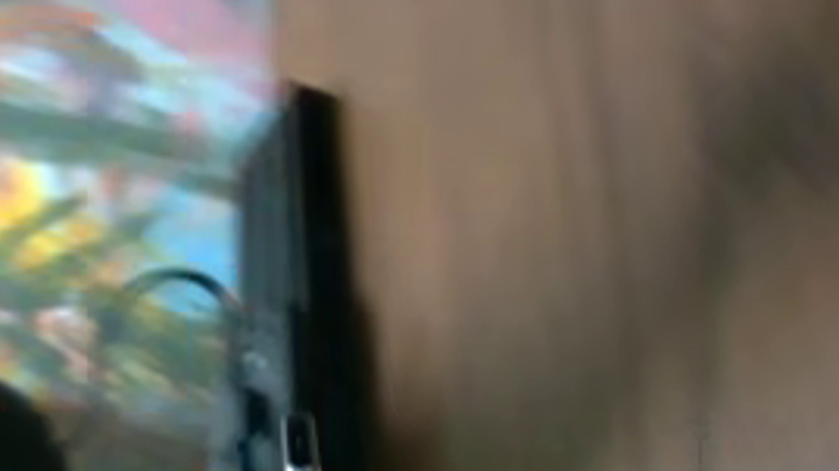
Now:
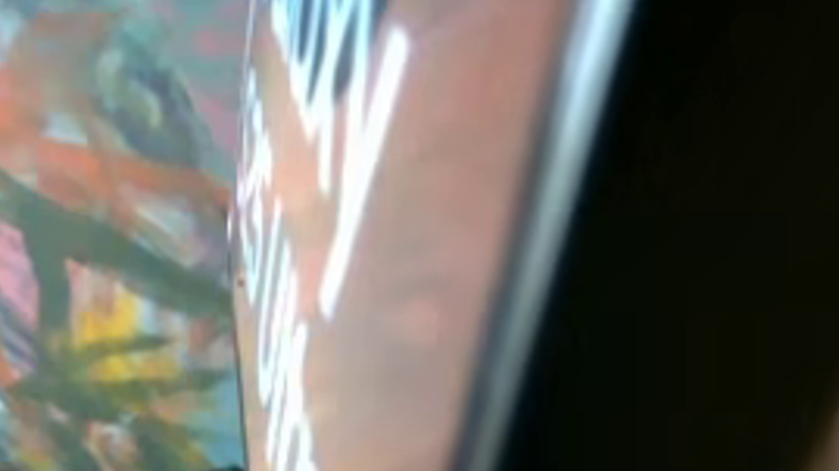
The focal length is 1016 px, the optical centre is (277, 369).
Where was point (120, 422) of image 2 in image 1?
[67, 302]
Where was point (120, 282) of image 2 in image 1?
[9, 153]
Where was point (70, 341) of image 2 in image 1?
out of view
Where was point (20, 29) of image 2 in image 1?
out of view
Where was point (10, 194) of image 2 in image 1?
out of view
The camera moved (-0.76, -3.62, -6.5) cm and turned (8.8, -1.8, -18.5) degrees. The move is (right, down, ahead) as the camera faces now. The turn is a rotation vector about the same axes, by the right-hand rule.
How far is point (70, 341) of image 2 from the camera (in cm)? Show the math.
Same point in image 1: out of view, so can't triangulate
Estimated depth ≈ 126.4 cm
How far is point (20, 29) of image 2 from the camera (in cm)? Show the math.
Same point in image 1: out of view, so can't triangulate
Estimated depth ≈ 88.9 cm
